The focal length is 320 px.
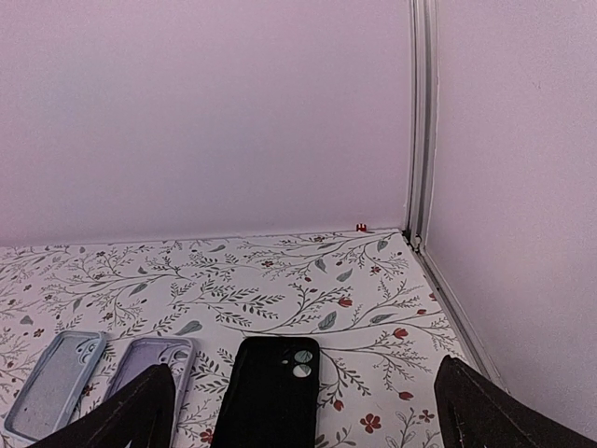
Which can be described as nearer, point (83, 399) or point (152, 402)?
point (152, 402)

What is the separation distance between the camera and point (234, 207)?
1.634ft

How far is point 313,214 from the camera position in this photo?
505mm

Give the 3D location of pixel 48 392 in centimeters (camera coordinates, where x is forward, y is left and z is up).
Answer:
(21.8, 25.2, -17.0)

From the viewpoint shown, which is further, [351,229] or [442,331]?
[351,229]

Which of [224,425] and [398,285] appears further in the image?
[398,285]

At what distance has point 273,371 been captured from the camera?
0.260 meters

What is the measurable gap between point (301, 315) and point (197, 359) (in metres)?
0.118

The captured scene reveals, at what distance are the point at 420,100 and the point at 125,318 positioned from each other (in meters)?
0.486

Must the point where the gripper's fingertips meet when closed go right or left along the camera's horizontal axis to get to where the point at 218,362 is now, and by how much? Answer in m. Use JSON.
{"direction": "left", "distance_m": 0.078}

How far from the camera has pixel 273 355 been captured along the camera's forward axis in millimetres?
277

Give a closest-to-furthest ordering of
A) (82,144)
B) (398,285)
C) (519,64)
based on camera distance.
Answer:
(519,64)
(398,285)
(82,144)

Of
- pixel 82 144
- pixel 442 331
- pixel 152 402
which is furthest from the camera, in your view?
pixel 82 144

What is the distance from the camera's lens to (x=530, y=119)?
0.210m

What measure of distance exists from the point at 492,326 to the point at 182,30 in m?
0.540

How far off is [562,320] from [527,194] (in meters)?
0.111

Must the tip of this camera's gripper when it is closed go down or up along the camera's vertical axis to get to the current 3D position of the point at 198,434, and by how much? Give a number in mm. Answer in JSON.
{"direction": "down", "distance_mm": 114}

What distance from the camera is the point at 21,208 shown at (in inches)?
19.31

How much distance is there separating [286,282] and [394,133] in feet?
0.885

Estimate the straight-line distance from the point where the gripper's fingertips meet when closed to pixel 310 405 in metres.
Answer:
0.163

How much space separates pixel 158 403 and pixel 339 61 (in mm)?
442

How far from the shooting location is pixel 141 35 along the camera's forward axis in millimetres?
377

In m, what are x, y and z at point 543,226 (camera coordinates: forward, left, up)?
(0.206, -0.197, -0.003)

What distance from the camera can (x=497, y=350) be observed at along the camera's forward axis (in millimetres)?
256

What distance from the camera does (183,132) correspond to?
1.458 ft

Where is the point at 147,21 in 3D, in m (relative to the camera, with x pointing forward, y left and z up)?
(0.368, 0.224, 0.298)

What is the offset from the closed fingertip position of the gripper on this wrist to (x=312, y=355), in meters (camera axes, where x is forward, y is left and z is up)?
(0.183, -0.010, -0.070)
